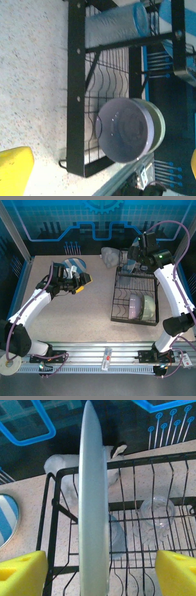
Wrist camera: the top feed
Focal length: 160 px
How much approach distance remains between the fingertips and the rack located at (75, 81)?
0.229m.
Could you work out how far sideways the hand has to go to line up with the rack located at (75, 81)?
Maybe 0.073m to the left.
